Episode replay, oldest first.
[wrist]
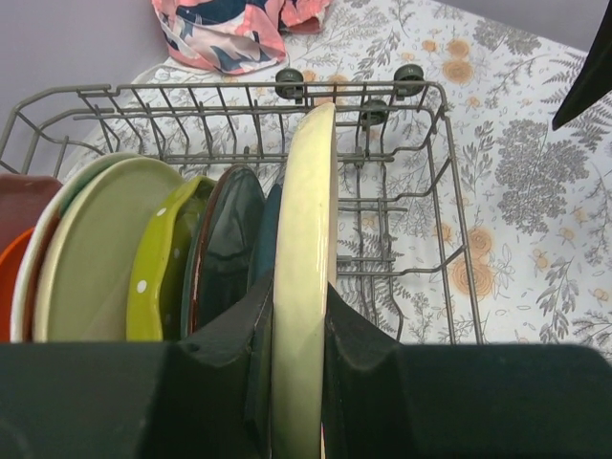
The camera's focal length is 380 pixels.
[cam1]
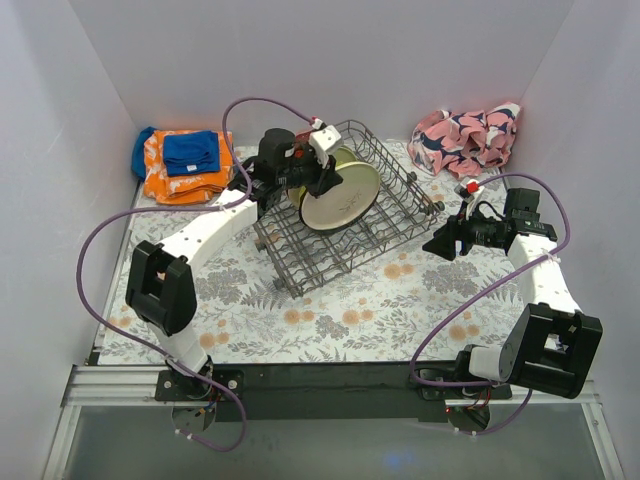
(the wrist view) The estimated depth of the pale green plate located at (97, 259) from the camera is twenty-two centimetres.
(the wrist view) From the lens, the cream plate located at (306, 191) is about twelve centimetres away.
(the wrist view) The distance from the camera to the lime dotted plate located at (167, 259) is twenty centimetres.
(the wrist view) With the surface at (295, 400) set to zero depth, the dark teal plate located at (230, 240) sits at twelve centimetres.
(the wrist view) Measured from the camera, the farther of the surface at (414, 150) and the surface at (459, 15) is the surface at (459, 15).
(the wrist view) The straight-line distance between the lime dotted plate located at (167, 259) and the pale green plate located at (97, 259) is five centimetres.
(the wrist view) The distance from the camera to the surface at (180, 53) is fifty centimetres.
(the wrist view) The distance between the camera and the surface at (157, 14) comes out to forty-nine centimetres.
